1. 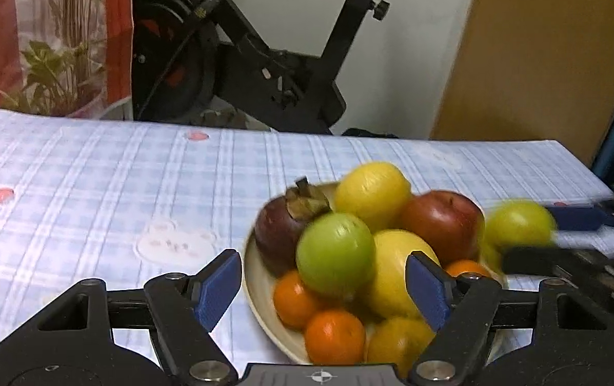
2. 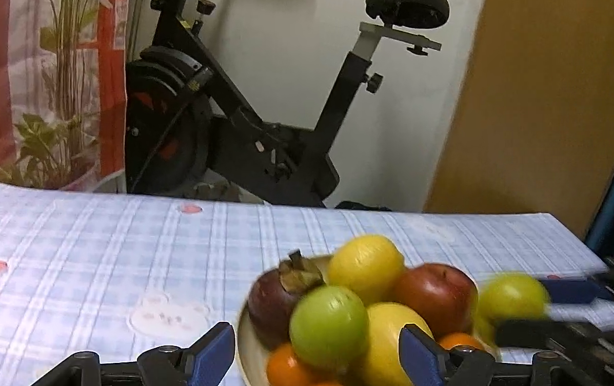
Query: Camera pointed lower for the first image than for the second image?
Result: yes
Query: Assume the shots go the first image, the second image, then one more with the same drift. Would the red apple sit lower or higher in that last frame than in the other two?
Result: lower
